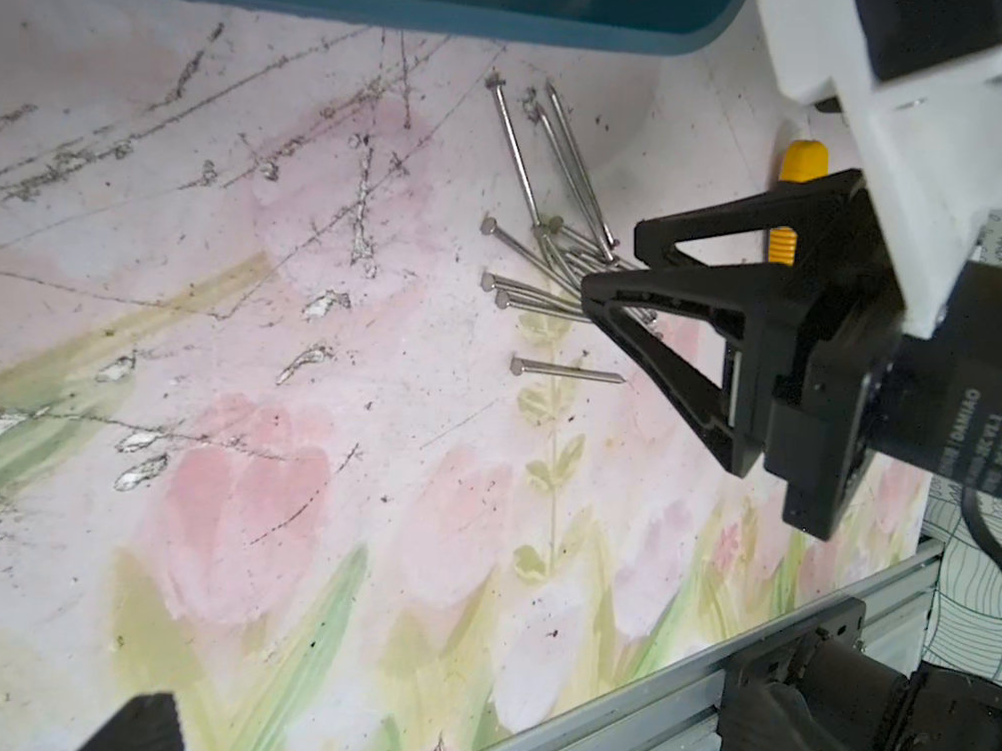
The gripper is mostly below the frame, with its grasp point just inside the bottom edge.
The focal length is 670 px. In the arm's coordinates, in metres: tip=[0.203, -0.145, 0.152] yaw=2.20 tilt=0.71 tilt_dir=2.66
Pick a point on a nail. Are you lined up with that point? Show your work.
Nail: pixel (522, 363)
Going straight down, the gripper lands at: (174, 463)
Error right in the image ≈ 0.141 m
Error up in the image ≈ 0.011 m
Image right, in the arm's axes = (cos(yaw), sin(yaw)) = (cos(2.20), sin(2.20)) = (-0.589, 0.808)
Image up, in the arm's axes = (-sin(yaw), cos(yaw)) = (-0.808, -0.589)
Move = error right × image right + error up × image up = 0.141 × (-0.589, 0.808) + 0.011 × (-0.808, -0.589) = (-0.092, 0.107) m
Goal = tip + move = (0.203, -0.145) + (-0.092, 0.107) = (0.111, -0.038) m
Distance to move = √((-0.092)² + 0.107²) = 0.141 m
Lined up (within 0.02 m)? 0.141 ≥ 0.02, so no
